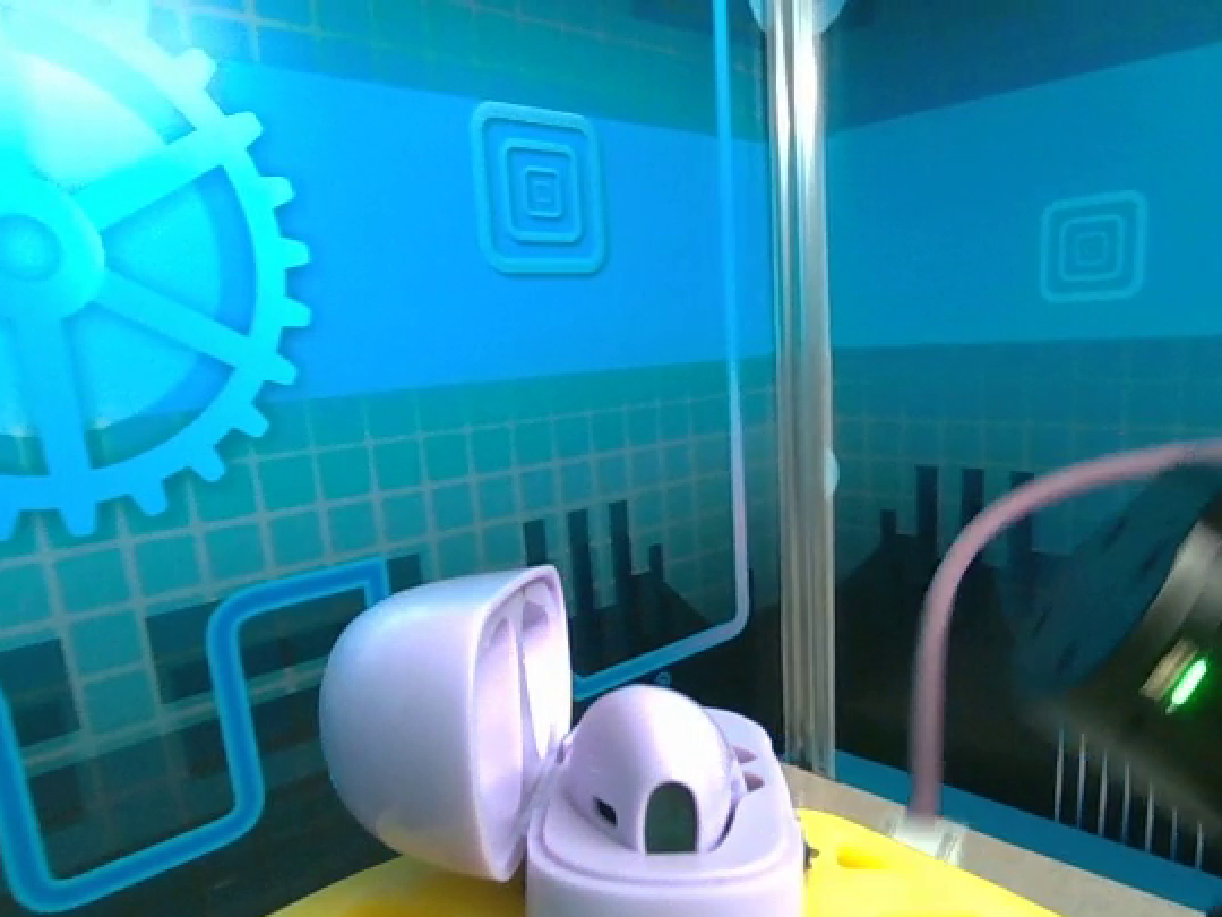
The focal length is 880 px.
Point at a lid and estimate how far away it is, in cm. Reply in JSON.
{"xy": [444, 712], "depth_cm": 5.7}
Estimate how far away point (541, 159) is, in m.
0.642
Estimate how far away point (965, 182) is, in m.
0.715
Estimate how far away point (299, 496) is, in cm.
54.6
